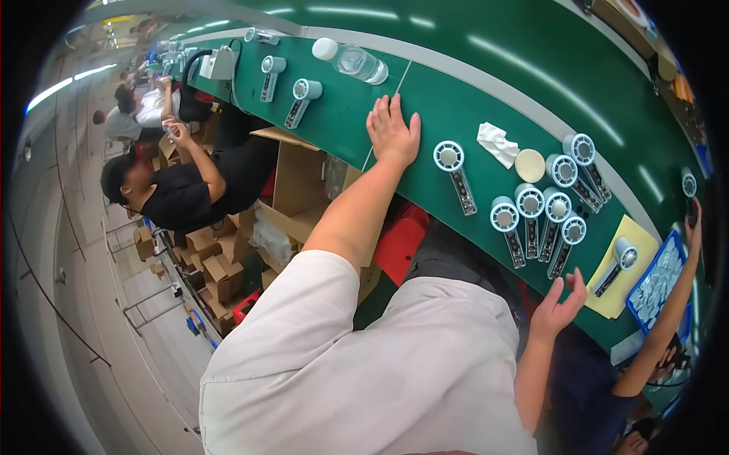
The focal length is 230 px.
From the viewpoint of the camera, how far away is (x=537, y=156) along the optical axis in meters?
0.333

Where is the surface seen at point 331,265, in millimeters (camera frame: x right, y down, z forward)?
(-37, 39, 265)

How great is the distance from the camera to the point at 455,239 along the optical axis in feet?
2.142

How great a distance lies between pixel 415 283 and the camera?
1.719 feet

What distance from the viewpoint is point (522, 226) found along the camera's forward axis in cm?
38.0

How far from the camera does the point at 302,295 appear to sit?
229 mm

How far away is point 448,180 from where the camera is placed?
1.509ft

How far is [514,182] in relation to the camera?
39.4cm

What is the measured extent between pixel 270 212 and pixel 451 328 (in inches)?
34.13

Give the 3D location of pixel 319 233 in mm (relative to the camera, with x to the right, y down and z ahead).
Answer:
(-61, 3, 317)

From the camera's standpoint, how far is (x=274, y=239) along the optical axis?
157.4 cm

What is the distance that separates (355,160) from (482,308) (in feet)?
1.492

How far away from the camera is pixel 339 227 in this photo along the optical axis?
1.031ft

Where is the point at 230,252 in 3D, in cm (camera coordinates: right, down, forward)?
(-117.9, 18.8, 182.2)

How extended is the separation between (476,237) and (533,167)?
20.3 centimetres
